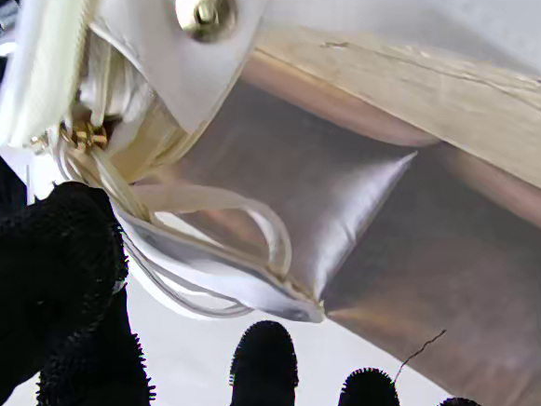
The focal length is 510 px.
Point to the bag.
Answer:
(194, 4)

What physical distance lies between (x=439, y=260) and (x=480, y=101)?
20.4 cm

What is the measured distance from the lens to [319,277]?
1.779 ft

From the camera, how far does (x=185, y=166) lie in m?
0.613

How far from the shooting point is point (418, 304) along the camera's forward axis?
0.514 m

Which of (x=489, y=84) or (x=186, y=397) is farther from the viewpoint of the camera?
(x=186, y=397)

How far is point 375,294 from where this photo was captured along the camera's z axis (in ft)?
1.725

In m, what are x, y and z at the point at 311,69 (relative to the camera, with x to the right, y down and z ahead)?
(0.044, -0.146, 0.572)

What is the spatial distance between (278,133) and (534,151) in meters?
0.275

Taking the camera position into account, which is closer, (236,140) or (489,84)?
(489,84)

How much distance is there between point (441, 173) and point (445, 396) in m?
0.224

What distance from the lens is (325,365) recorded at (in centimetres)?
52.0

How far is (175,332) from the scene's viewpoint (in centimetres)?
57.5

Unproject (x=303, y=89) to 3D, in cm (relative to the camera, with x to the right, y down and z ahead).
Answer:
(3.7, -13.0, 60.2)

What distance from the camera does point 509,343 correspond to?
486mm

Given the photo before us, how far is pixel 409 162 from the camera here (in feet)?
1.817

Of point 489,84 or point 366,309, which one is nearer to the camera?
point 489,84

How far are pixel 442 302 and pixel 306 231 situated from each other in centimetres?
15.7
